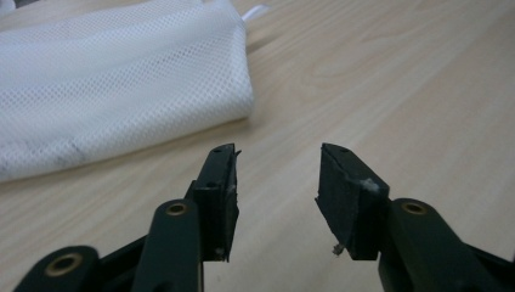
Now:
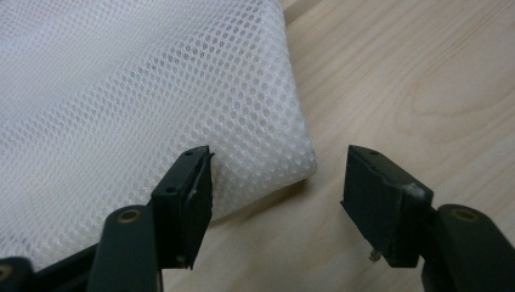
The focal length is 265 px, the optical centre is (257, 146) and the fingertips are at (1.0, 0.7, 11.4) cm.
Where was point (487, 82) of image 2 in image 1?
[350, 62]
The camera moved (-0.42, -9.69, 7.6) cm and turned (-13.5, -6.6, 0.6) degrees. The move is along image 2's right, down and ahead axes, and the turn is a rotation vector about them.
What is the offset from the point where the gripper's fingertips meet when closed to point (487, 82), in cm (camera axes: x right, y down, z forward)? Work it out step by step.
Match in image 1: (350, 62)
Lens distortion: small
Corrected for the turn = (350, 62) rotated by (13.5, 6.6, -0.6) degrees = (398, -22)
Disparity in y = -22 − 82 = -104 px
Pixels from centre = -22 − 146 = -168 px
Depth = (focal length × move down − pixels from centre × move ahead) ÷ disparity = (265 × (-9.69) − (-168) × 7.6) ÷ (-104) = (-2567.85 − (-1276.8)) ÷ (-104) = -1291.05 ÷ (-104) = 12.4 cm
Right of the camera = (x − centre x) × depth ÷ focal length = (487 − 257) × 12.4 ÷ 265 = 10.8 cm
Down from the camera = (y − centre y) × depth ÷ focal length = (82 − 146) × 12.4 ÷ 265 = -3.0 cm
From the fingertips = (right, down, depth) − fingertips = (10.8, -3.0, 12.4) − (1.0, 0.7, 11.4) = (9.8, -3.7, 1.0) cm
Would the fingertips close on that exact spot? no
